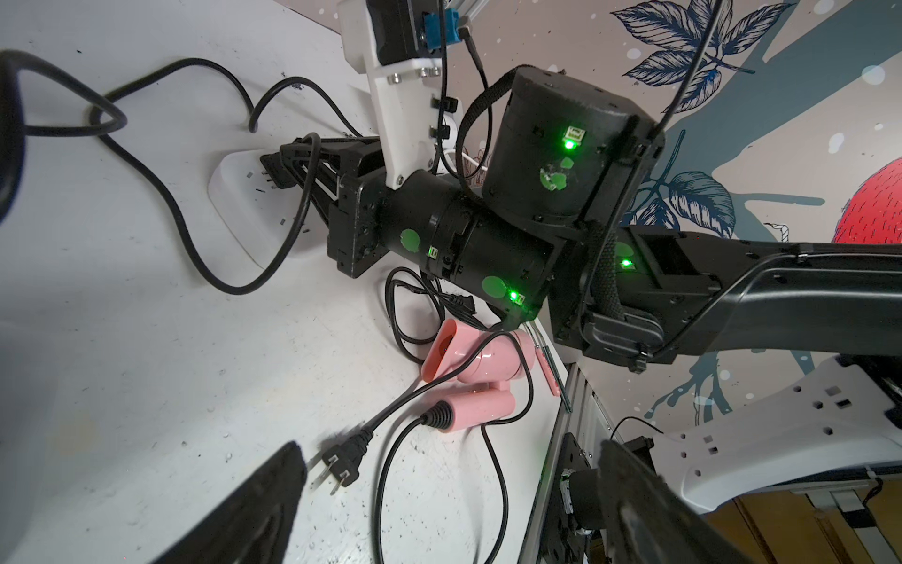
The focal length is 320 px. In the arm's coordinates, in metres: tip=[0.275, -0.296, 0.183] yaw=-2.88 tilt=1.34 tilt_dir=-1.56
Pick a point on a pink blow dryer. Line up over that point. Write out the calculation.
Pink blow dryer: pixel (477, 406)
Where the gripper would land: (230, 524)
Error right in the picture ~ 0.189 m
Error up in the picture ~ 0.111 m
Picture right, in the arm's axes = (cos(yaw), sin(yaw)) = (cos(-2.88), sin(-2.88)) = (-0.966, -0.259)
Picture up, in the arm's axes = (-sin(yaw), cos(yaw)) = (0.259, -0.966)
Move = error right * picture right + error up * picture up = 0.189 * (-0.966, -0.259) + 0.111 * (0.259, -0.966) = (-0.154, -0.156) m
New position = tip + move = (0.275, -0.296) + (-0.154, -0.156) = (0.121, -0.452) m
Distance to move = sqrt((-0.154)**2 + (-0.156)**2) = 0.219 m
Lined up before moving (within 0.02 m)? 0.219 >= 0.02, so no
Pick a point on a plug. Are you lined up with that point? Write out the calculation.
Plug: pixel (343, 457)
Where the gripper would land: (230, 524)
Error right in the picture ~ 0.051 m
Error up in the picture ~ 0.039 m
Picture right, in the arm's axes = (cos(yaw), sin(yaw)) = (cos(-2.88), sin(-2.88)) = (-0.966, -0.259)
Picture up, in the arm's axes = (-sin(yaw), cos(yaw)) = (0.259, -0.966)
Move = error right * picture right + error up * picture up = 0.051 * (-0.966, -0.259) + 0.039 * (0.259, -0.966) = (-0.039, -0.051) m
New position = tip + move = (0.275, -0.296) + (-0.039, -0.051) = (0.236, -0.347) m
Distance to move = sqrt((-0.039)**2 + (-0.051)**2) = 0.064 m
Lined up (within 0.02 m)? 0.064 >= 0.02, so no
